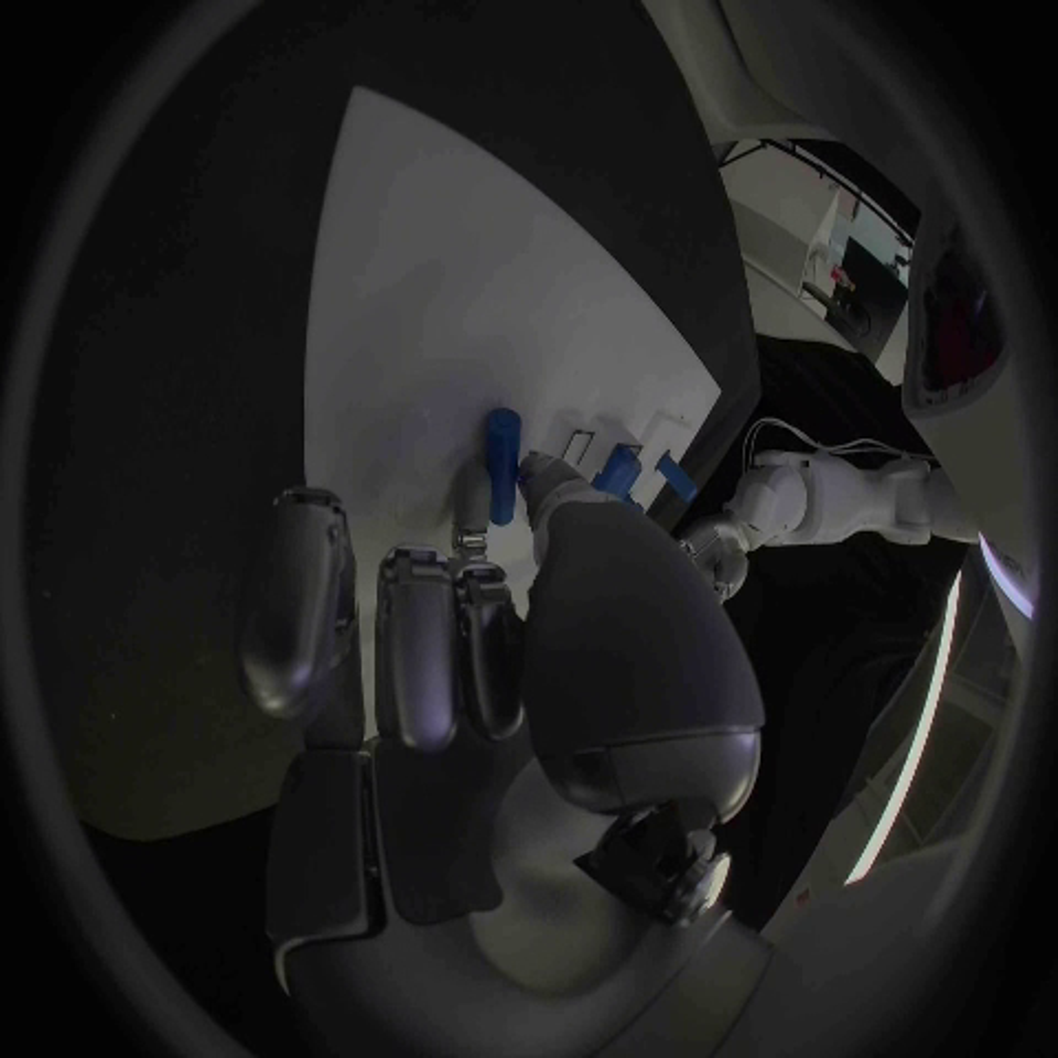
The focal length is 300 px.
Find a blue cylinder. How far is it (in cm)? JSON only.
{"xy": [505, 428], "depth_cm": 11.4}
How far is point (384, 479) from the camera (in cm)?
10.4
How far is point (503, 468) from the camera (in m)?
0.130
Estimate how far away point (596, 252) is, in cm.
9.6
